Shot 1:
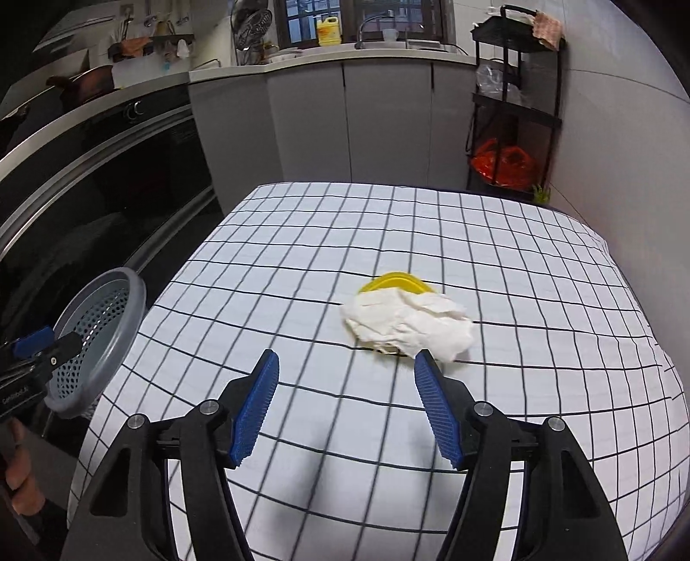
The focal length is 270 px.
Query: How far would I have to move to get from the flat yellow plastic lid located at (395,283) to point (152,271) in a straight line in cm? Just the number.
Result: 64.7
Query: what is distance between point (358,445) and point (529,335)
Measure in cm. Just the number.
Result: 19.1
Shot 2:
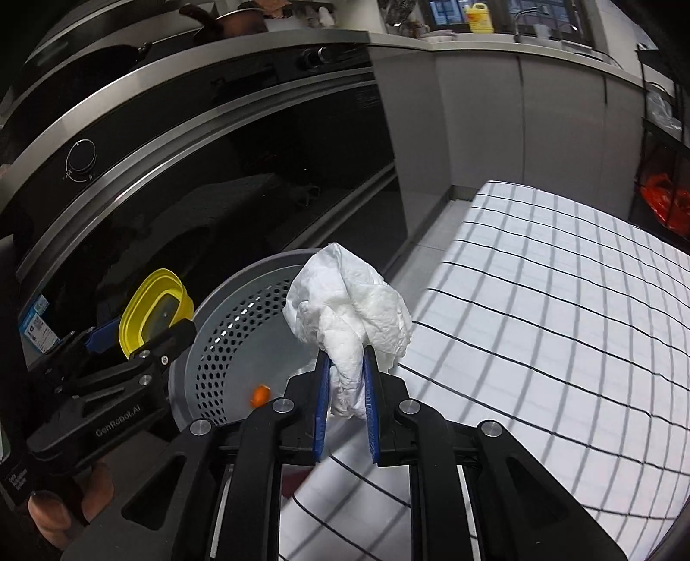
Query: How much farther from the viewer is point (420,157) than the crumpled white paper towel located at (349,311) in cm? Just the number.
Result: 69.1
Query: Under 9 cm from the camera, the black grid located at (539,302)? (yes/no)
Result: No
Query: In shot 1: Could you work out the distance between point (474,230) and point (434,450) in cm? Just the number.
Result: 29.9
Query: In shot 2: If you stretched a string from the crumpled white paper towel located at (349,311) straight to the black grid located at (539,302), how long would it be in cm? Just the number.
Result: 21.5
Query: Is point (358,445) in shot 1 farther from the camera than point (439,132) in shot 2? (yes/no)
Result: No
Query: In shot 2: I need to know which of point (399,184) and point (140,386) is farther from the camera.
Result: point (399,184)
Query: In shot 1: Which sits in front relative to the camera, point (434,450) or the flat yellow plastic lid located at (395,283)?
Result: point (434,450)
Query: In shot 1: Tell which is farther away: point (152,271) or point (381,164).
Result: point (381,164)
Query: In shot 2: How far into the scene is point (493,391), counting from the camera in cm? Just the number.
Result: 17.7
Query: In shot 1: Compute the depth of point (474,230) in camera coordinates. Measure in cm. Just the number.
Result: 34.3
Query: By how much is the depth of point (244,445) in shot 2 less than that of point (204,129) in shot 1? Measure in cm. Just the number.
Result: 57.6
